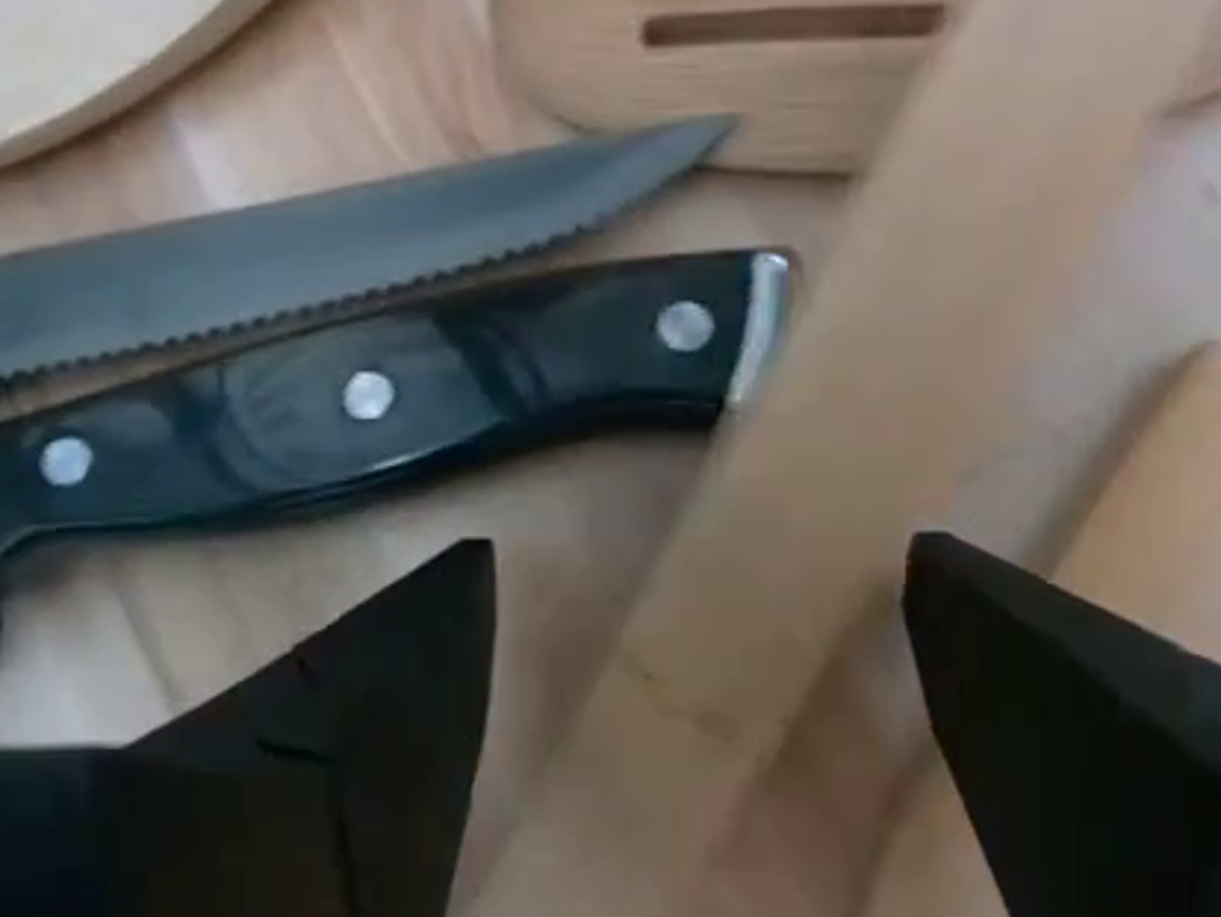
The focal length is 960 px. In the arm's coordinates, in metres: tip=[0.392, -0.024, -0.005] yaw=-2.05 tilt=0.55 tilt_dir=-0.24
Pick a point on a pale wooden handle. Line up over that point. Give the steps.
Pale wooden handle: at (800, 467)
Going straight down, the gripper lands at: (716, 582)
Error right in the picture ≈ 0.010 m
Error up in the picture ≈ 0.013 m
Picture right, in the arm's axes = (cos(yaw), sin(yaw)) = (cos(-2.05), sin(-2.05)) = (-0.461, -0.887)
Picture up, in the arm's axes = (-sin(yaw), cos(yaw)) = (0.887, -0.461)
Move = error right × picture right + error up × picture up = 0.010 × (-0.461, -0.887) + 0.013 × (0.887, -0.461) = (0.007, -0.015) m
Target = tip + move = (0.392, -0.024) + (0.007, -0.015) = (0.399, -0.039) m
Distance to move = √(0.007² + (-0.015)²) = 0.017 m
Lined up before the move (within 0.02 m)? 0.017 < 0.02, so yes
